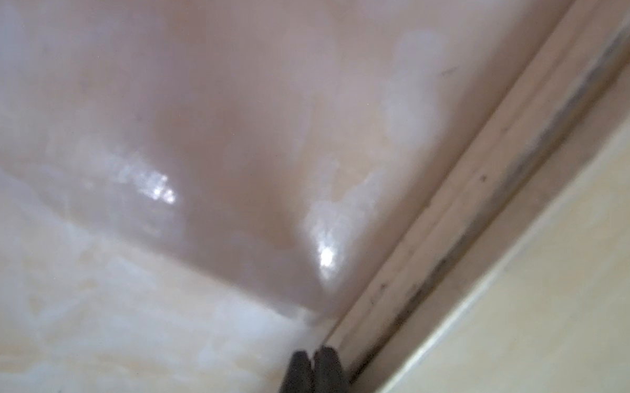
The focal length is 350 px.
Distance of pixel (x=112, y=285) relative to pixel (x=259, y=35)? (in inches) 2.7 in
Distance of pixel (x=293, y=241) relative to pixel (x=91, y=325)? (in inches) 2.3 in
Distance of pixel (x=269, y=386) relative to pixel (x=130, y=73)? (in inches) 3.8 in
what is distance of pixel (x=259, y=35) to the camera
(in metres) 0.066 m
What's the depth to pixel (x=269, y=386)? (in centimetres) 11.7 cm
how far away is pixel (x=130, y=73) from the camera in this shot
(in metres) 0.066 m
